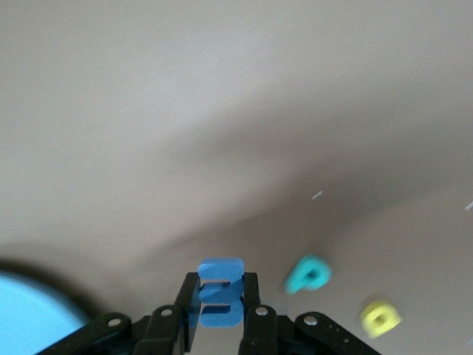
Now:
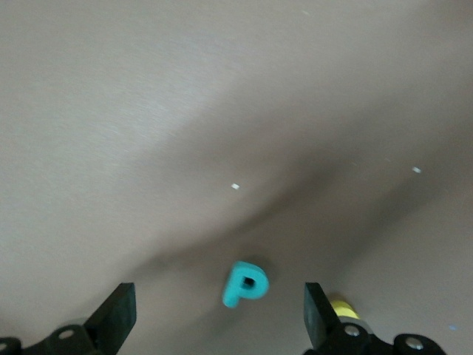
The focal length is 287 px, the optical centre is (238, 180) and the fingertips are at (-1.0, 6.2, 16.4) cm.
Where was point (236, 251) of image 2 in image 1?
[305, 247]
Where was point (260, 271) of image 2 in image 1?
[323, 267]
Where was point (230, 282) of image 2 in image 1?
[295, 273]
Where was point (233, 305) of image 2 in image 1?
[294, 292]
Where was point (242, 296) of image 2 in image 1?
[302, 285]
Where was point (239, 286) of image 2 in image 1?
[302, 277]
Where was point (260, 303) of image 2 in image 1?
[315, 293]
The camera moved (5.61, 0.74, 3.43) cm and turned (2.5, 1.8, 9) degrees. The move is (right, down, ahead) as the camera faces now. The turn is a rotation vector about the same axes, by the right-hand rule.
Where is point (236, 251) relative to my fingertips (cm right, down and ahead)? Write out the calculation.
Match in image 1: (305, 247)
Lens distortion: small
Without the rotation = (305, 247) rotated by (-2.5, -1.8, -9) degrees = (307, 249)
Shift in x = 307 - 236 = 71 px
Pixels from centre = 307 - 238 = 69 px
Depth = (focal length * move right - pixels from centre * move ahead) / shift = (287 * 5.61 - 69 * 3.43) / 71 = (1610.07 - 236.67) / 71 = 1373.4 / 71 = 19.3 cm
Right of the camera = (x - centre x) * depth / focal length = (236 - 238) * 19.3 / 287 = -0.1 cm
Down from the camera = (y - centre y) * depth / focal length = (251 - 180) * 19.3 / 287 = 4.8 cm
Offset = (right, down, depth) - fingertips = (-0.1, 4.8, 19.3) - (-1.0, 6.2, 16.4) = (0.9, -1.4, 2.9) cm
Between the fingers? no
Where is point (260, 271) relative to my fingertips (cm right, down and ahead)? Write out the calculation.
Match in image 1: (323, 267)
Lens distortion: small
Without the rotation = (323, 267) rotated by (-2.5, -1.8, -9) degrees = (328, 266)
Shift in x = 328 - 260 = 68 px
Pixels from centre = 328 - 238 = 90 px
Depth = (focal length * move right - pixels from centre * move ahead) / shift = (287 * 5.61 - 90 * 3.43) / 68 = (1610.07 - 308.7) / 68 = 1301.37 / 68 = 19.1 cm
Right of the camera = (x - centre x) * depth / focal length = (260 - 238) * 19.1 / 287 = 1.5 cm
Down from the camera = (y - centre y) * depth / focal length = (271 - 180) * 19.1 / 287 = 6.1 cm
Offset = (right, down, depth) - fingertips = (1.5, 6.1, 19.1) - (-1.0, 6.2, 16.4) = (2.5, -0.1, 2.7) cm
Between the fingers? no
